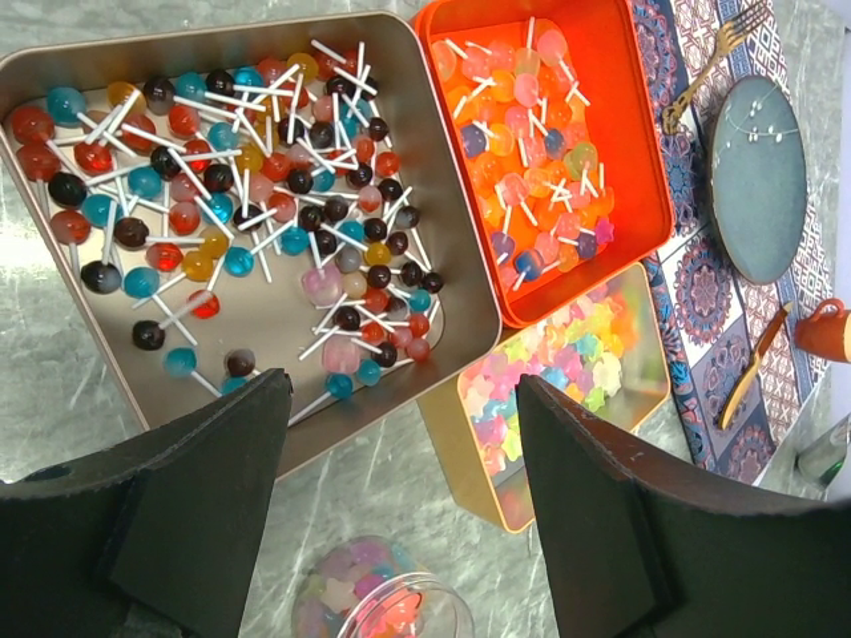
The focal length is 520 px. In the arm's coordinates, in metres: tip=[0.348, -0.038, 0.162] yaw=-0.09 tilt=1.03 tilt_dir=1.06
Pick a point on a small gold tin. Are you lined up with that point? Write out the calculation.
Small gold tin: at (565, 366)
Spot straight below the gripper: (254, 359)
Error right in the picture ≈ 0.233 m
Error up in the picture ≈ -0.009 m
Picture right, in the arm's axes = (cos(yaw), sin(yaw)) = (cos(-0.09), sin(-0.09)) = (0.996, -0.090)
Picture up, in the arm's axes = (-sin(yaw), cos(yaw)) = (0.090, 0.996)
Move = error right × picture right + error up × picture up = 0.233 × (0.996, -0.090) + (-0.009) × (0.090, 0.996) = (0.231, -0.030) m
Target = tip + move = (0.348, -0.038) + (0.231, -0.030) = (0.579, -0.068) m
Length of the move = √(0.231² + (-0.030)²) = 0.233 m
Lined up (within 0.02 m)? 0.233 ≥ 0.02, so no
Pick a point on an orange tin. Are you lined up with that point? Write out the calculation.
Orange tin: at (532, 120)
Spot straight below the gripper: (254, 359)
Error right in the picture ≈ 0.189 m
Error up in the picture ≈ 0.168 m
Picture right, in the arm's axes = (cos(yaw), sin(yaw)) = (cos(-0.09), sin(-0.09)) = (0.996, -0.090)
Picture up, in the arm's axes = (-sin(yaw), cos(yaw)) = (0.090, 0.996)
Move = error right × picture right + error up × picture up = 0.189 × (0.996, -0.090) + 0.168 × (0.090, 0.996) = (0.203, 0.150) m
Target = tip + move = (0.348, -0.038) + (0.203, 0.150) = (0.551, 0.112) m
Length of the move = √(0.203² + 0.150²) = 0.252 m
Lined up (within 0.02 m)? 0.252 ≥ 0.02, so no
